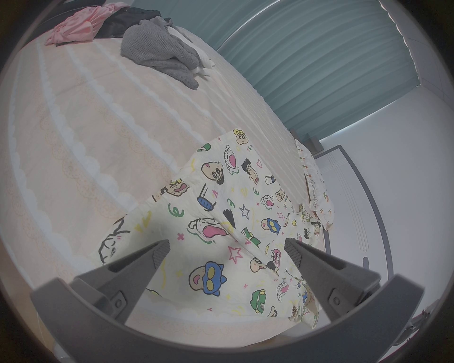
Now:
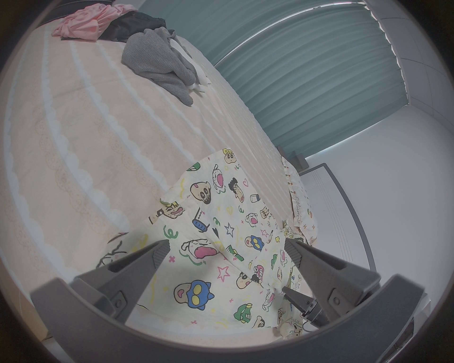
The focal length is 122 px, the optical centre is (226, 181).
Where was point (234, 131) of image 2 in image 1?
[244, 113]
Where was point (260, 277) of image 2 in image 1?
[277, 262]
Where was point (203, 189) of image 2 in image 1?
[215, 169]
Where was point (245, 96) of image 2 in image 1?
[252, 79]
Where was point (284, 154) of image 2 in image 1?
[297, 137]
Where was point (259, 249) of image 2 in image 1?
[276, 232]
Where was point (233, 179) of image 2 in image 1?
[246, 159]
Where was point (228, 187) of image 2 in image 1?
[241, 168]
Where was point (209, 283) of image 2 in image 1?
[222, 266]
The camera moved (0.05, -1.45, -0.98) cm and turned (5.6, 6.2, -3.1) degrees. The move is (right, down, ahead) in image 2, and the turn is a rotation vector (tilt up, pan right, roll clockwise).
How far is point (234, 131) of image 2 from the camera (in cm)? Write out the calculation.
Match in image 1: (244, 113)
Lens distortion: too large to triangulate
Depth ≈ 46.1 cm
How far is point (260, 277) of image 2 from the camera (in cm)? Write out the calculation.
Match in image 1: (277, 262)
Lens distortion: too large to triangulate
Depth ≈ 22.5 cm
